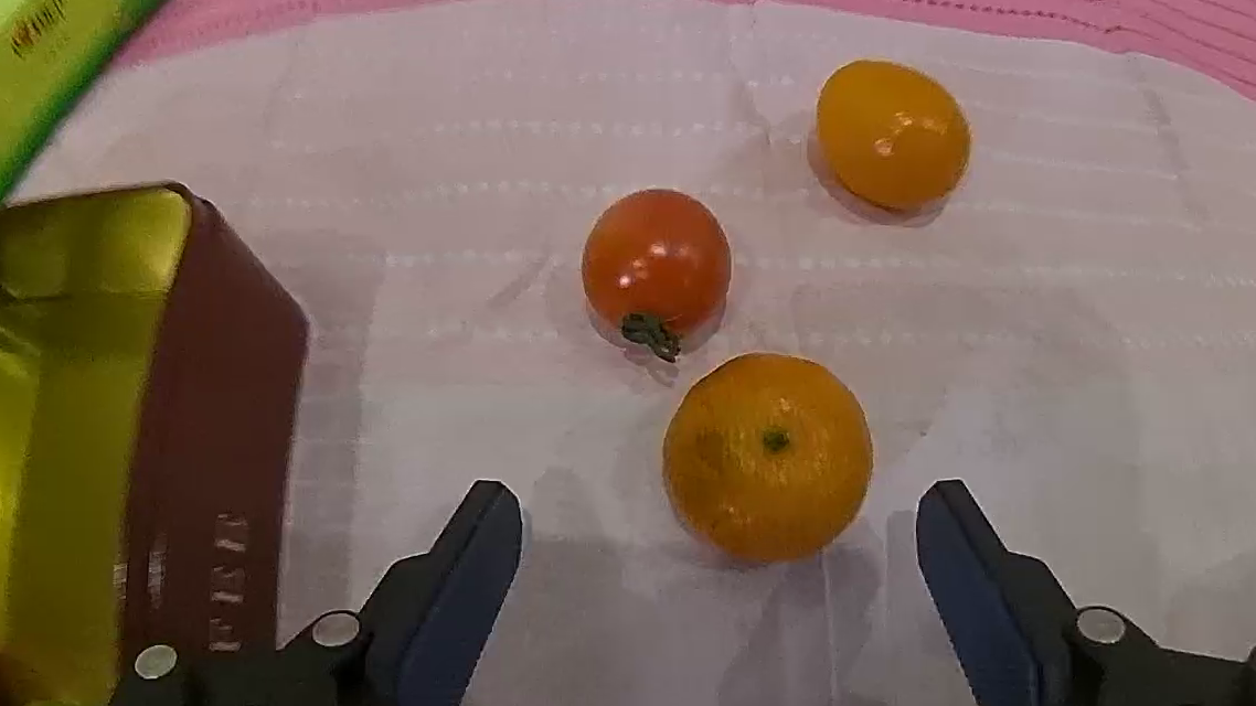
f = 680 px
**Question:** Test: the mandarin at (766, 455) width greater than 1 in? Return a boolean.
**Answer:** true

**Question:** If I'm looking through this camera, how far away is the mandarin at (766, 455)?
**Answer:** Its depth is about 4.3 in.

